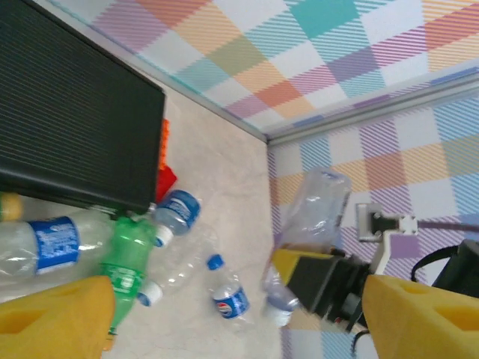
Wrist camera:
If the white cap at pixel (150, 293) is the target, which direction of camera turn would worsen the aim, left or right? right
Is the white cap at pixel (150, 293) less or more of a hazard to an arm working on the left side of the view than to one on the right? more
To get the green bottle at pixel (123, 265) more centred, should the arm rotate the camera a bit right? no
